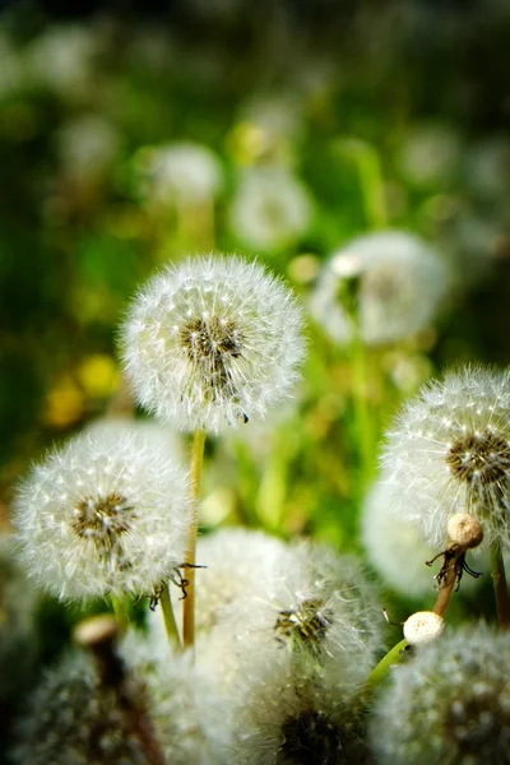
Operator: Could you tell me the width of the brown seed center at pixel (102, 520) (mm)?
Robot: 15 mm.
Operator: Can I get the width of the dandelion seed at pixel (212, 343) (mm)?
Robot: 45 mm.
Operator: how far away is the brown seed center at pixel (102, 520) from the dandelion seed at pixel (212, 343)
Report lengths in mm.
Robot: 51 mm.
